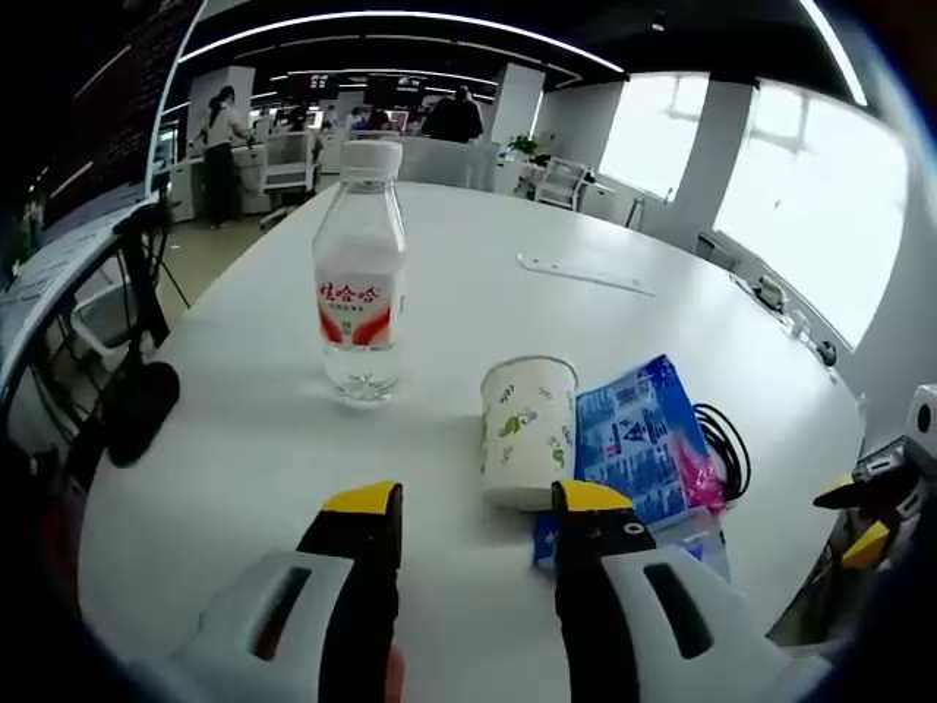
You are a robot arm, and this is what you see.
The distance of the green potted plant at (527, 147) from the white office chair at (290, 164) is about 98 inches.
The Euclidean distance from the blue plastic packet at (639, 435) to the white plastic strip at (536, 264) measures 15 inches.
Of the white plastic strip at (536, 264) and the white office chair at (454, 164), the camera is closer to the white plastic strip.
